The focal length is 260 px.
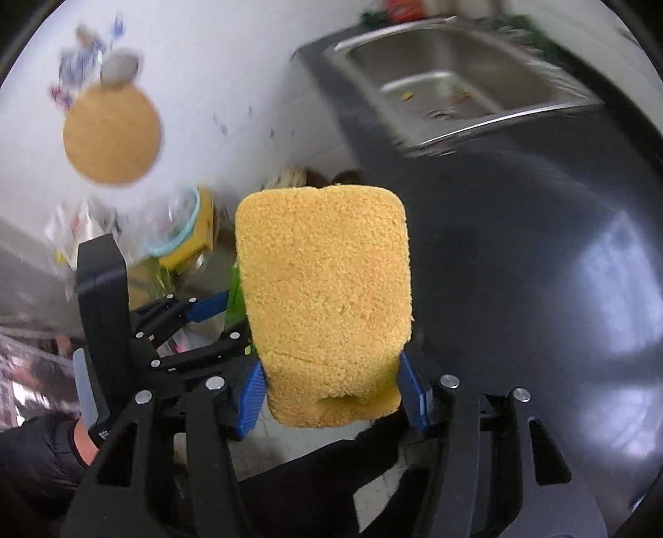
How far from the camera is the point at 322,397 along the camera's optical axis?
95 millimetres

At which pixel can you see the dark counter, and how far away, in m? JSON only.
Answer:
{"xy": [518, 257], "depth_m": 0.163}

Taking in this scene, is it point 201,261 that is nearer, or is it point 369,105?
point 369,105

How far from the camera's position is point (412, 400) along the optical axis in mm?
77

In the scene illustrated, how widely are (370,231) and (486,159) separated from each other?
0.203 meters

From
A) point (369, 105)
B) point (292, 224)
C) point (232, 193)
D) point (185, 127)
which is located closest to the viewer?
point (292, 224)

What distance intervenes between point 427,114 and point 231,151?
0.740m

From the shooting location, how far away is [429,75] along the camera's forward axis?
0.480 metres

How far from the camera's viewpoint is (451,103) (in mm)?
451

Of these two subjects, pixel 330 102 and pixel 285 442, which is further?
pixel 285 442

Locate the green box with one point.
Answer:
[236, 298]

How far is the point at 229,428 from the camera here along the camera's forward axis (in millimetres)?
62

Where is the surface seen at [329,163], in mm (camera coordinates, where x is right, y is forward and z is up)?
(-19, 1050, 478)

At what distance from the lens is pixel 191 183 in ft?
3.047

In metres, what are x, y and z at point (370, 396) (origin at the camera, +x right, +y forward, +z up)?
(0.016, 0.100, -0.054)

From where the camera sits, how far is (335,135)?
0.922 m

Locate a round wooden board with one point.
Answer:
(112, 137)

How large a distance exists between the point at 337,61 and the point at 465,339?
0.530m

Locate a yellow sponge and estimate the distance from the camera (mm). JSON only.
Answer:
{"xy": [327, 302], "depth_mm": 89}

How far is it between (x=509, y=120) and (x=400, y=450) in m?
0.972

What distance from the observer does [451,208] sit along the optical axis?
0.655 feet
